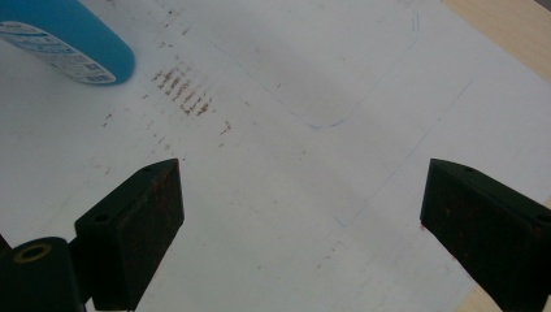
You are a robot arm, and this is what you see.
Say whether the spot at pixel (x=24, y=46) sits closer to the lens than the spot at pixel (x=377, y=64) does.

yes

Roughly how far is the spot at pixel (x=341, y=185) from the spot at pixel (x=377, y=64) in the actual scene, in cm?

The straight-line distance between the spot at pixel (x=341, y=185) and the spot at pixel (x=377, y=64) is 14.5 centimeters.

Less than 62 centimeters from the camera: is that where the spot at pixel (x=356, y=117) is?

yes

